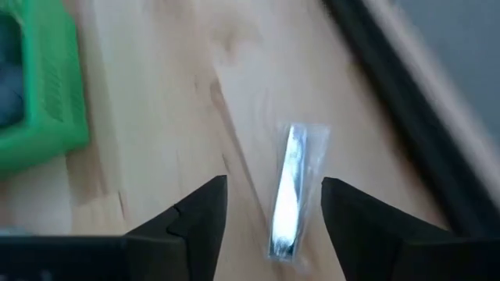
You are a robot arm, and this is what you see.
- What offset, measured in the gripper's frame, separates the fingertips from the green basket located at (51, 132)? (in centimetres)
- left by 13.1 cm; up by 0.7 cm; forward by 4.8 cm
